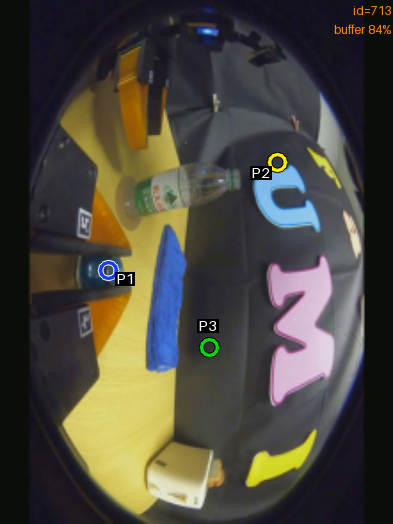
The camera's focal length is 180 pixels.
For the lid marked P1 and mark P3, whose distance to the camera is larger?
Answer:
mark P3
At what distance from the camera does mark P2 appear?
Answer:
~26.1 in
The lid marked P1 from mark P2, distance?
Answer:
~35.8 in
